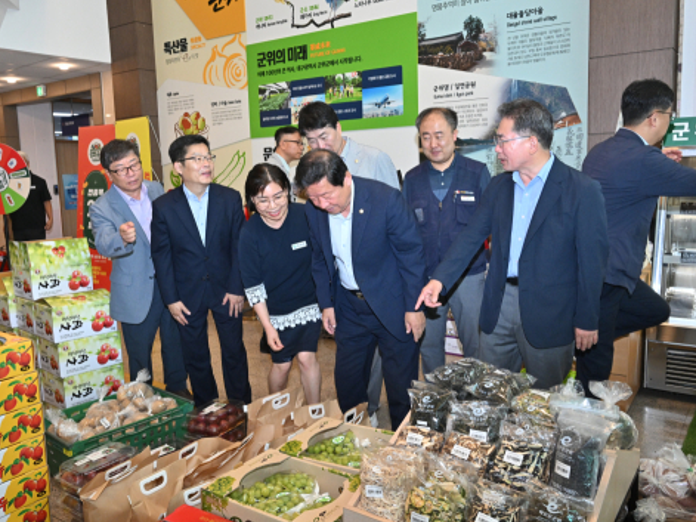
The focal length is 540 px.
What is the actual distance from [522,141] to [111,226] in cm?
217

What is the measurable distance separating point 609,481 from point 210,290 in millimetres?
2177

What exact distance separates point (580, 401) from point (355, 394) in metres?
1.27

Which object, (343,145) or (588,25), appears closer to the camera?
(343,145)

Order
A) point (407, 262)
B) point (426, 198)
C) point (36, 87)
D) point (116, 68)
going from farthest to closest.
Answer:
point (36, 87) → point (116, 68) → point (426, 198) → point (407, 262)

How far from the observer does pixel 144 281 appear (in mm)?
3084

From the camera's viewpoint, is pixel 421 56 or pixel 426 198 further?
pixel 421 56

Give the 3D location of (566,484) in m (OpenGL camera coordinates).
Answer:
(0.58, -0.59, -1.46)

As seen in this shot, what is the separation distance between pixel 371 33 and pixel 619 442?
14.0 feet

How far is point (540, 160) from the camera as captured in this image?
220cm

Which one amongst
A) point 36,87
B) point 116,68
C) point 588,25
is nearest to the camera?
point 588,25

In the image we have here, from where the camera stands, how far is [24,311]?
3293 mm

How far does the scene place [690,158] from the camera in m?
3.58

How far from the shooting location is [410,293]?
2.52 metres

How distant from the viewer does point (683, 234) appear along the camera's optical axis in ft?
12.3

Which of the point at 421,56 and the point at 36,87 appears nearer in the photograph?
the point at 421,56

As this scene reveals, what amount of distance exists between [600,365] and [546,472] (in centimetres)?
170

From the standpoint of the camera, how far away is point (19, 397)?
7.33 feet

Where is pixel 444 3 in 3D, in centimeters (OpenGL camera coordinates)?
(80, 216, -455)

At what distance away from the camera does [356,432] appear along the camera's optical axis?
7.42 feet

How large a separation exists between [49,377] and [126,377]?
3.73 ft

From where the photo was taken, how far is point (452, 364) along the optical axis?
78.4 inches

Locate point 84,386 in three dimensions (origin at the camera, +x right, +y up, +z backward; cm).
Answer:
(-159, -76, -323)
